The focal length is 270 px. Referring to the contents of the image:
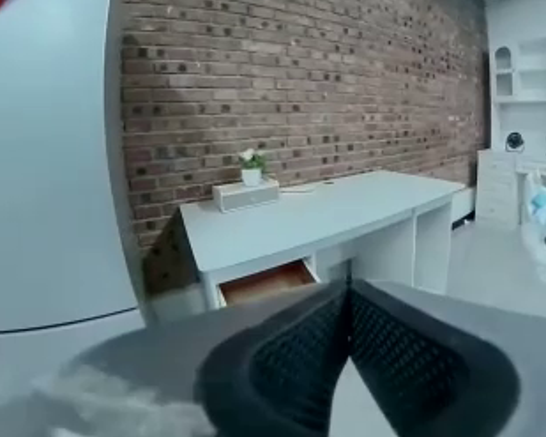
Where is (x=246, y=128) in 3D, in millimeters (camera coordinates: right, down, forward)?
(-131, -401, 1182)

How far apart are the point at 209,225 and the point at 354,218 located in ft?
1.57

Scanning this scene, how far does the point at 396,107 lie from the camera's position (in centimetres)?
152.1

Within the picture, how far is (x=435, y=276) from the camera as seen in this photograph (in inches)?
51.67

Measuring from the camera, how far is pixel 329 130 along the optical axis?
4.465 feet

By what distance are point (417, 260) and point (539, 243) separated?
4.418 feet

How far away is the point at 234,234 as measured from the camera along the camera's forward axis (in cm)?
83.5

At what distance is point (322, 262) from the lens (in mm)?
1441

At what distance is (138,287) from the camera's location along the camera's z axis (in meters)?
0.76

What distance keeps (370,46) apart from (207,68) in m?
1.00

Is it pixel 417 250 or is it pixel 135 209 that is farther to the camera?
pixel 417 250

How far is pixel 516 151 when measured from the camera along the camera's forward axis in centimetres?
168.9

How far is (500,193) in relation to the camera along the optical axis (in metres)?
1.87

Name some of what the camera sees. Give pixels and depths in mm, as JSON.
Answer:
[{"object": "open drawer", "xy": [267, 282], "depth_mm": 933}]

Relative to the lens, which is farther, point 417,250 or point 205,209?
point 417,250

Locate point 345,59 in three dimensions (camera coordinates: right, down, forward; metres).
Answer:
(0.380, -0.883, 1.266)

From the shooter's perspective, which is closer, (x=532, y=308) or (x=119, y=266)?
(x=119, y=266)

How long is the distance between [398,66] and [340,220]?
4.278 ft
